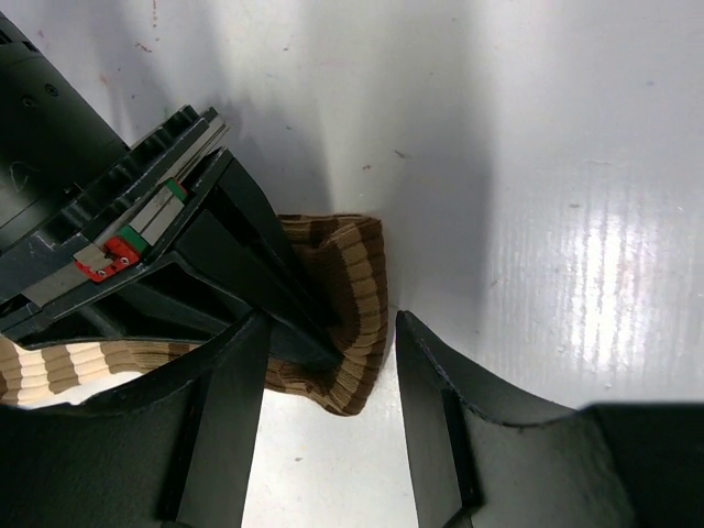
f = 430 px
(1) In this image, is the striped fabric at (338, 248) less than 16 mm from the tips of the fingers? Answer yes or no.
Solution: no
